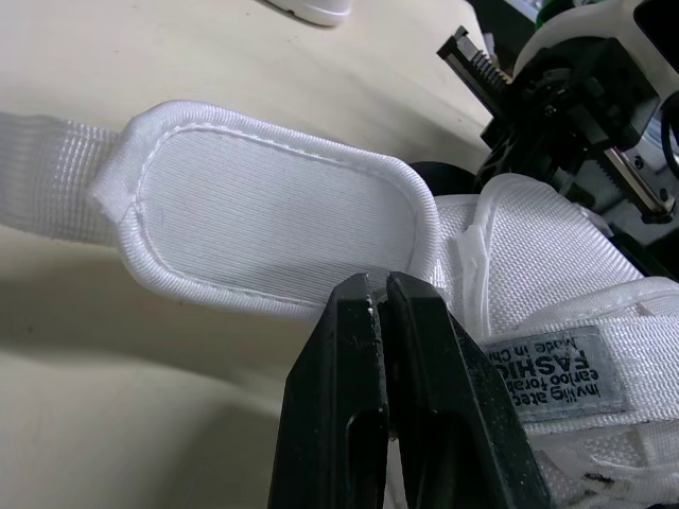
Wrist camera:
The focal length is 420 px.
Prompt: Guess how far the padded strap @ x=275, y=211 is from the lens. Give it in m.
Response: approximately 0.095 meters

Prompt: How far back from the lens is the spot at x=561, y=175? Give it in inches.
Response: approximately 6.5 inches

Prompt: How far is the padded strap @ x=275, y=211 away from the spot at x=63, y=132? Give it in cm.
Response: approximately 4.5 centimeters

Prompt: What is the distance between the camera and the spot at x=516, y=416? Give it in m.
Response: approximately 0.060 meters

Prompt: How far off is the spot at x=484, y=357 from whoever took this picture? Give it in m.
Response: approximately 0.066 meters

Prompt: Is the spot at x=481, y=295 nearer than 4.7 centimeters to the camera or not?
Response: no

